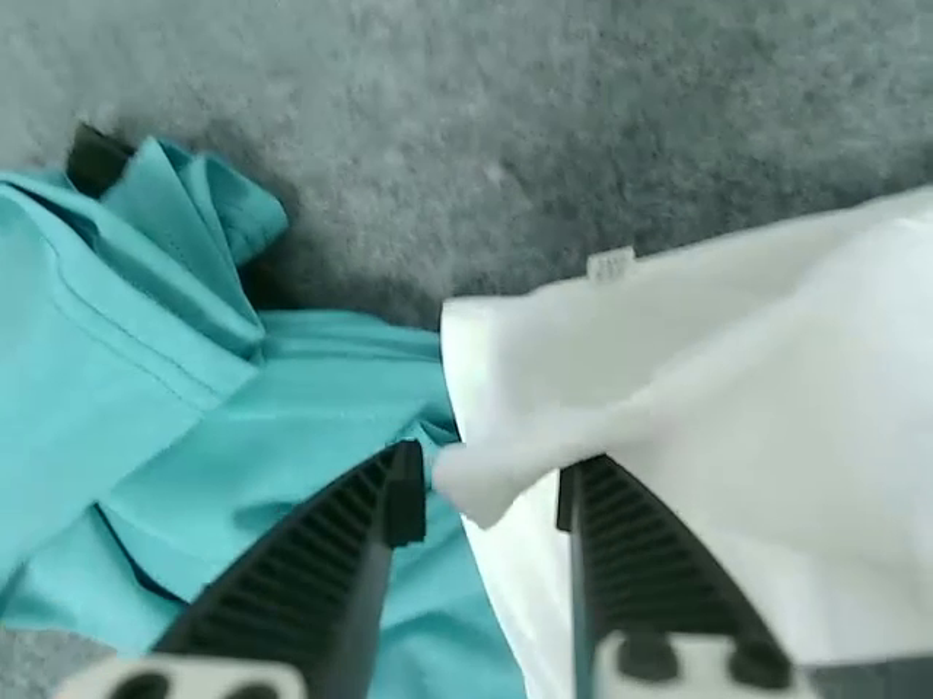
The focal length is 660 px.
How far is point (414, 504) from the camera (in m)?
0.119
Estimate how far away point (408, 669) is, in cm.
20.4
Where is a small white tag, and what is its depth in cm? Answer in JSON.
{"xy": [610, 265], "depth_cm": 21.0}
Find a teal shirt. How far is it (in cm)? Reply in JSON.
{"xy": [180, 414], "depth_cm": 18.3}
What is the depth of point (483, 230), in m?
0.226
